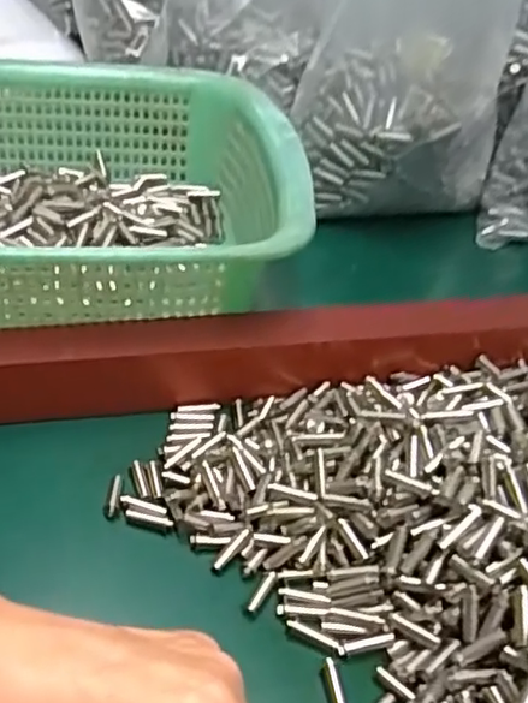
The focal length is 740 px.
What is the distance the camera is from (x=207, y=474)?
320 millimetres

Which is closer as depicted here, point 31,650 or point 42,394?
point 31,650

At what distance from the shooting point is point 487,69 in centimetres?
47.9

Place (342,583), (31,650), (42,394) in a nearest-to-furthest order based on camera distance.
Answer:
(31,650), (342,583), (42,394)

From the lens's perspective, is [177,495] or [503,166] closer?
[177,495]

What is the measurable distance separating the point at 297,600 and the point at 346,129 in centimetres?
30.7

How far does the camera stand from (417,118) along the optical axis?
1.542ft

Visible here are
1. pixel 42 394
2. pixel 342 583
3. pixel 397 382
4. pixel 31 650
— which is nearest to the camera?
pixel 31 650

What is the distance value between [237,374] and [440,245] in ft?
0.746

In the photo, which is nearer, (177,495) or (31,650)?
(31,650)

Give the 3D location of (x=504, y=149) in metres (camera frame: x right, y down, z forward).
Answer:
(0.153, -0.125, 0.530)

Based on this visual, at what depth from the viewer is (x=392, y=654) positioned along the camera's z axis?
10.77 inches

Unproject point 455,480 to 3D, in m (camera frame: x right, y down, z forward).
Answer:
(0.074, 0.053, 0.294)

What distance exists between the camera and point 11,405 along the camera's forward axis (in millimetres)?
340

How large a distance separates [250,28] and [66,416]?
0.318 meters

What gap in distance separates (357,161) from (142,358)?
22.1cm

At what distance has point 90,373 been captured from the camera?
33.9 centimetres

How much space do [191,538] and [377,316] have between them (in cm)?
14.8

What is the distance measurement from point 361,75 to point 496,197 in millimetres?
122

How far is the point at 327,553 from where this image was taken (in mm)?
297

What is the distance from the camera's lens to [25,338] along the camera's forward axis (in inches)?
13.47

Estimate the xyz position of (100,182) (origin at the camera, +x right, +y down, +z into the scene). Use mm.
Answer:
(-109, -106, 498)

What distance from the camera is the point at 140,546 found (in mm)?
302
